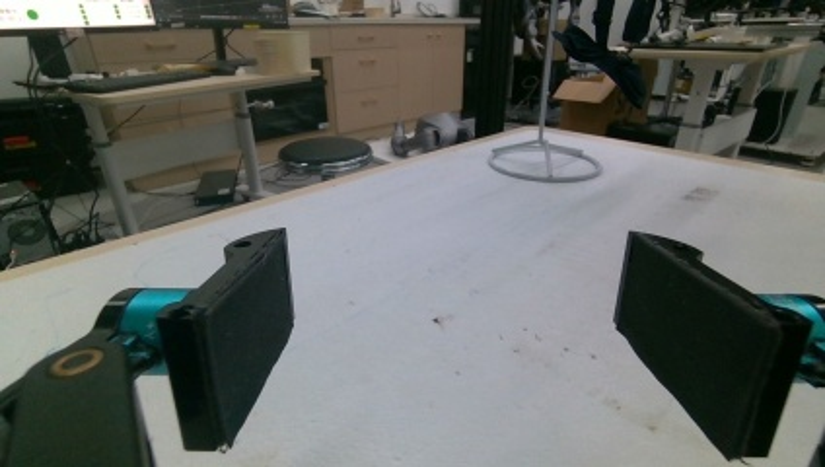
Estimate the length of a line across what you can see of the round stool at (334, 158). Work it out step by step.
Real size ~ 29.1 cm
Edge pixels: (281, 158), (370, 158)
Size in pixels = 370 - 281 = 89 px
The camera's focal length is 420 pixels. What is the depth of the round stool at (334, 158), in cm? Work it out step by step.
Depth = focal length * real size / size in pixels = 420 * 29.1 / 89 = 137.3 cm
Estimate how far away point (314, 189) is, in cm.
47.1
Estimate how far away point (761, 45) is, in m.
1.701
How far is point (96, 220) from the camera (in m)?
1.748
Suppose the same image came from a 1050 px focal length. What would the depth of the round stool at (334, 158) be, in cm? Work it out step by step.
Depth = focal length * real size / size in pixels = 1050 * 29.1 / 89 = 343.3 cm
